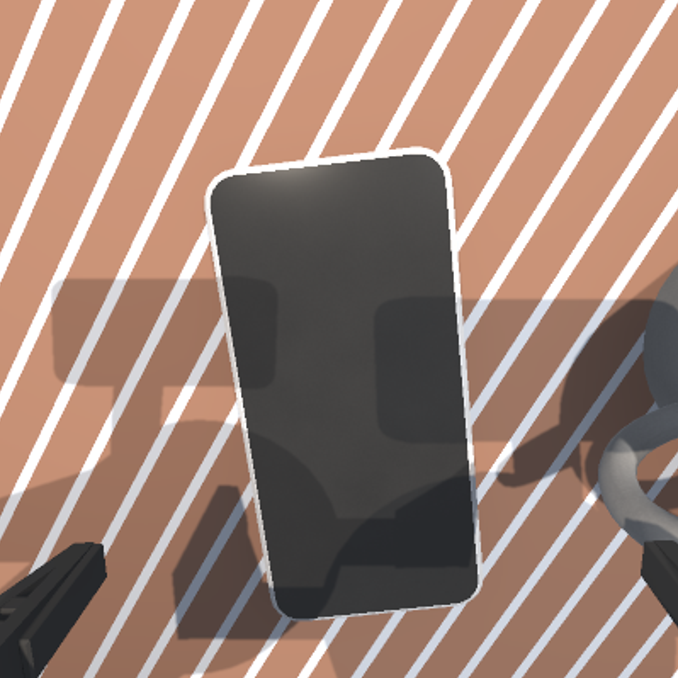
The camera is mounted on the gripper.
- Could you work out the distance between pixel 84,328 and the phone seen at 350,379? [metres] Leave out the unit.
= 0.089
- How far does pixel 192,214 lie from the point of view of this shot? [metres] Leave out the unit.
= 0.207
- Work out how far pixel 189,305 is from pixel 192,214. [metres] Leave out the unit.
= 0.028
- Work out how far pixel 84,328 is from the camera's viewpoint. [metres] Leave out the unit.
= 0.216
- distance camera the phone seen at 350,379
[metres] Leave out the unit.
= 0.207
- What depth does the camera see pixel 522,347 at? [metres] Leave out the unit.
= 0.211
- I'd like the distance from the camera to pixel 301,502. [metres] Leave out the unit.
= 0.216
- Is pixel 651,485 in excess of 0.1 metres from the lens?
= yes
